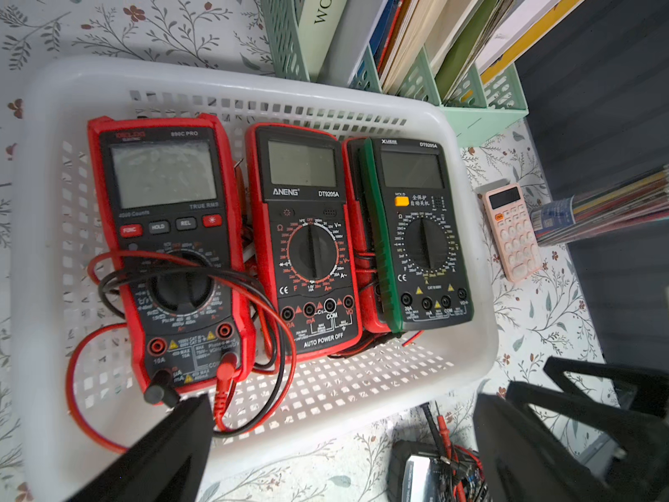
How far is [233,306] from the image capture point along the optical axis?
19.3cm

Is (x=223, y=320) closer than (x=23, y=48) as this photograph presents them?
Yes

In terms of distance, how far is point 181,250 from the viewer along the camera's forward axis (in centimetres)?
18.3

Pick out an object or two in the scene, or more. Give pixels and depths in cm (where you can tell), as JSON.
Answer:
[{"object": "green multimeter", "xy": [420, 234], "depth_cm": 25.1}, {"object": "white perforated plastic basket", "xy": [242, 73]}]

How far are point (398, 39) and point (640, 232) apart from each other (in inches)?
20.14

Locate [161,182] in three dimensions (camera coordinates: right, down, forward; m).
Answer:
(-0.111, -0.041, 0.183)

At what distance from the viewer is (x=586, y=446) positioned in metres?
0.43

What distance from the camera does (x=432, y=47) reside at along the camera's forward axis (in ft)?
1.04

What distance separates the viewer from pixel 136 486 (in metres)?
0.07

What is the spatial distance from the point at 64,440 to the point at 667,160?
74.7 centimetres

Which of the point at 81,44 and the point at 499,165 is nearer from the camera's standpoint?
the point at 81,44

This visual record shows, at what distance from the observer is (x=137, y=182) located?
17.9cm

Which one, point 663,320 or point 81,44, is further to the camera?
point 663,320

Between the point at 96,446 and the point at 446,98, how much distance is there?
0.48 metres

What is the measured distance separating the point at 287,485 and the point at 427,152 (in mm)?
337

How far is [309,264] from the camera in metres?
0.24

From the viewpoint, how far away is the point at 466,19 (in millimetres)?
276

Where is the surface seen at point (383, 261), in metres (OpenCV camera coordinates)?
(0.042, 0.008, 0.243)
